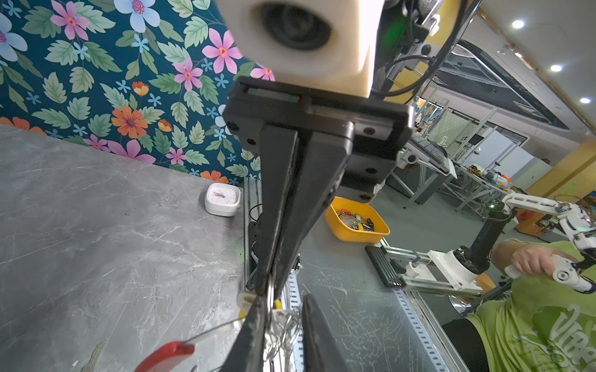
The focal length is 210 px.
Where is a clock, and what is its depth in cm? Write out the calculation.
Pixel: (222, 197)
Opposite edges: (205, 197), (239, 202)
Apparent size = sqrt((239 - 205)^2 + (202 - 197)^2) = 34 px
Physical size ≈ 9.1 cm
Depth = focal length * physical size / apparent size = 210 * 9.1 / 34 = 56.2 cm
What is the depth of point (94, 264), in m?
0.360
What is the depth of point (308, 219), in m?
0.103
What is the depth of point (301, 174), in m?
0.104
